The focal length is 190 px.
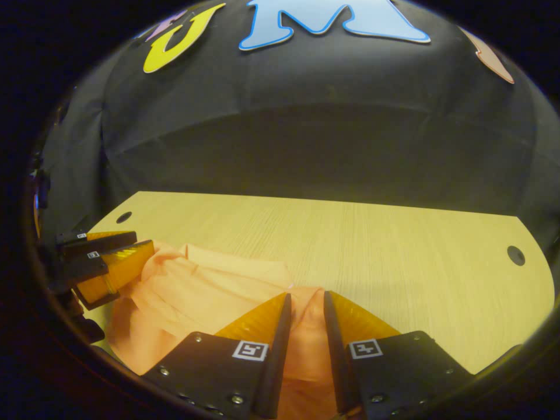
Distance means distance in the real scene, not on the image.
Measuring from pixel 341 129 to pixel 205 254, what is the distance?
0.904ft

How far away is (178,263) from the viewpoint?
0.200 m

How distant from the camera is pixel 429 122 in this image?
0.612 ft

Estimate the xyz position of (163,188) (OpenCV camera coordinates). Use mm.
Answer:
(-334, -71, 451)

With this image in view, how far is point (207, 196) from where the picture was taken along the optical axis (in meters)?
0.376

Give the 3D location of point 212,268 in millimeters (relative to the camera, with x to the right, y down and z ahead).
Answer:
(-81, 76, 200)

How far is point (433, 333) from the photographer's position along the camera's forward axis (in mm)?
83

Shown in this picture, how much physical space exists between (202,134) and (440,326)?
1.585ft

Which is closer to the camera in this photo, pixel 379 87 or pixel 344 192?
pixel 379 87

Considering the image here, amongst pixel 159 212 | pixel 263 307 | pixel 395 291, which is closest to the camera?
pixel 263 307

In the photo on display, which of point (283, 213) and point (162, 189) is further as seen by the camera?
point (162, 189)

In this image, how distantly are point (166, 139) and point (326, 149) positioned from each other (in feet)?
1.241

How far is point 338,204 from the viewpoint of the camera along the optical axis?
290 mm

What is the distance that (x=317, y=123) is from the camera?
9.99 inches

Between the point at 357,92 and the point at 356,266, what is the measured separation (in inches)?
10.68

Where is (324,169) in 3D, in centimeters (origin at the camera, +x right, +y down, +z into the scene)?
(7.0, -7.5, 28.9)

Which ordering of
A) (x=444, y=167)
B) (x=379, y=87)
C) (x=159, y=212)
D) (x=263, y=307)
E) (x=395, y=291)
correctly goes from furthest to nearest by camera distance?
(x=159, y=212) > (x=444, y=167) > (x=379, y=87) > (x=395, y=291) > (x=263, y=307)

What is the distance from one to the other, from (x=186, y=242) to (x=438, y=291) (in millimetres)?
331

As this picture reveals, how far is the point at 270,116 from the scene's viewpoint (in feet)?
0.888

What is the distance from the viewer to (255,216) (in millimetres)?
291

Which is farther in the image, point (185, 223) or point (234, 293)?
point (185, 223)

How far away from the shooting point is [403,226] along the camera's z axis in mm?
220

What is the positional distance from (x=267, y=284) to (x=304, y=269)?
44mm
